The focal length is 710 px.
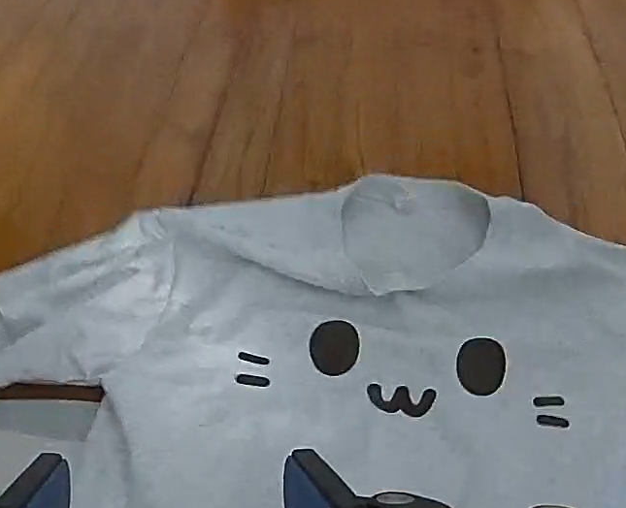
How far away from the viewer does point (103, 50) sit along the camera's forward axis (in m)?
0.900

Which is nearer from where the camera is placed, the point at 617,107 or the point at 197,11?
the point at 617,107

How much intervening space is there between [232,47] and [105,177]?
0.859 feet

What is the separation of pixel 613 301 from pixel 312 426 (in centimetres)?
28.6

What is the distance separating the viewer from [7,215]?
27.71 inches

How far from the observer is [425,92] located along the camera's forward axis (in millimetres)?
810

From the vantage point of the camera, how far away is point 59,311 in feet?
1.968

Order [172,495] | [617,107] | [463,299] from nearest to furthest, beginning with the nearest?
[172,495]
[463,299]
[617,107]

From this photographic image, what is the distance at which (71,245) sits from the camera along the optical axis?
669 mm

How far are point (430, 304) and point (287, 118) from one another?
0.946 feet

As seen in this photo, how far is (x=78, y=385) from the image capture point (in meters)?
0.558

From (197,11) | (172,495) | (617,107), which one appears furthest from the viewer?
(197,11)

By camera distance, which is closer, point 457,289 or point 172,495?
point 172,495

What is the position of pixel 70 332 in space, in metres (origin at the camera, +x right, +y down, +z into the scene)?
(-0.202, 0.065, 0.584)

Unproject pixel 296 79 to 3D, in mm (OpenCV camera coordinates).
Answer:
(-15, -202, 833)

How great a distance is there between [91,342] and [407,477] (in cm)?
27.5

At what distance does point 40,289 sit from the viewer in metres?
0.615

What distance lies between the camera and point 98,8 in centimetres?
97.9

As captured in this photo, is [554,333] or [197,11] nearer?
[554,333]

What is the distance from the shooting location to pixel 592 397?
21.19 inches

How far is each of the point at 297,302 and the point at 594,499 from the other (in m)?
0.289

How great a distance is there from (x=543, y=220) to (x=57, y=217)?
47.0cm

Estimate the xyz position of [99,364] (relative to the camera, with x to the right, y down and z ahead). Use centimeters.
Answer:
(-17.0, 8.8, 56.3)
